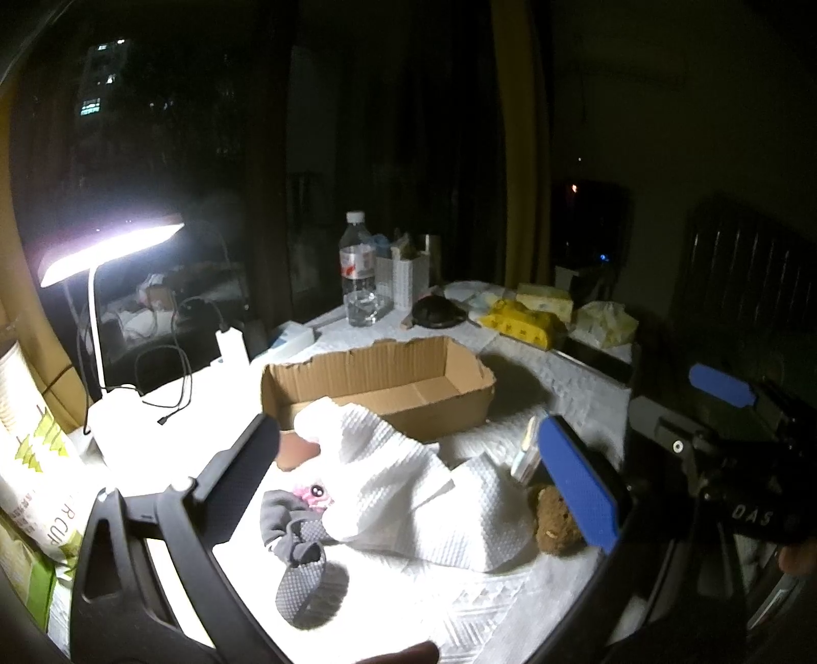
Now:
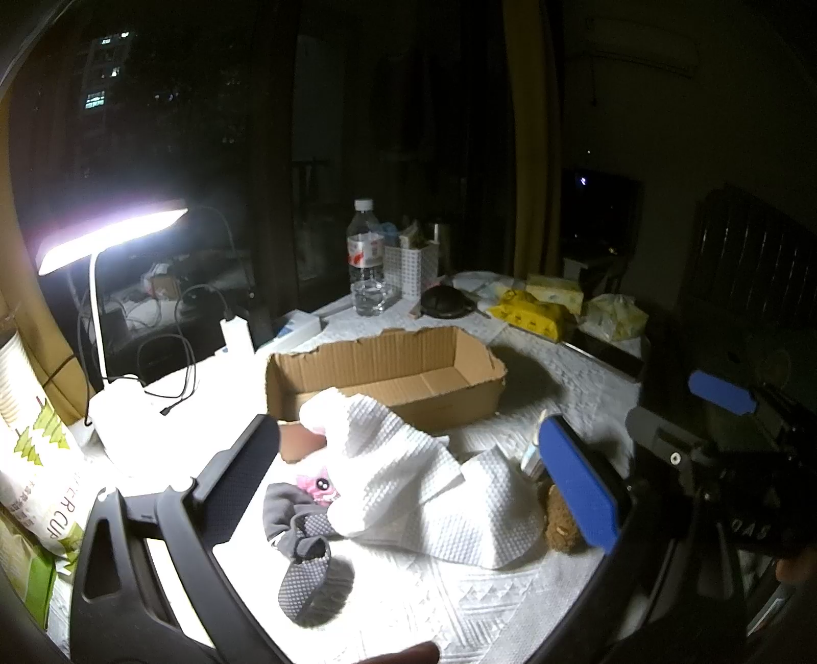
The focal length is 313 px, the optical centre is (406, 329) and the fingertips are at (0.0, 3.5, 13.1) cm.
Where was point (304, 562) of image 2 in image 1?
[300, 566]
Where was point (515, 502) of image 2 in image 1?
[505, 506]
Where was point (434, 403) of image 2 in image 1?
[425, 412]
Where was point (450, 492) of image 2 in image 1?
[440, 497]
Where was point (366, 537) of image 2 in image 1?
[360, 542]
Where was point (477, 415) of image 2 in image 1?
[467, 422]
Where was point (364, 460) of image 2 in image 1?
[357, 467]
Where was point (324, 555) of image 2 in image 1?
[319, 560]
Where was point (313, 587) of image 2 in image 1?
[309, 590]
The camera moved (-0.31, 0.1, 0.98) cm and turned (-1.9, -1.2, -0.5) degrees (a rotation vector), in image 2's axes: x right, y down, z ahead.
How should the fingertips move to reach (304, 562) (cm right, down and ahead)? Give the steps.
In image 1: (300, 566)
Lens distortion: too large to triangulate
Depth by eye ≈ 18.2 cm
Right of the camera ≈ -7.8 cm
Down from the camera ≈ 18.0 cm
From the fingertips = (right, down, depth) - fingertips = (-7.8, 18.0, 18.2) - (0.0, 3.5, 13.1) = (-7.8, 14.5, 5.1) cm
Between the fingers? no
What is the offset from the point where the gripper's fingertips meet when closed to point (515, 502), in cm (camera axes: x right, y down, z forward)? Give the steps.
In image 1: (505, 506)
Lens distortion: too large to triangulate
Depth by eye ≈ 22.0 cm
Right of the camera ≈ 9.2 cm
Down from the camera ≈ 14.4 cm
From the fingertips = (right, down, depth) - fingertips = (9.2, 14.4, 22.0) - (0.0, 3.5, 13.1) = (9.2, 10.9, 8.9) cm
Between the fingers? no
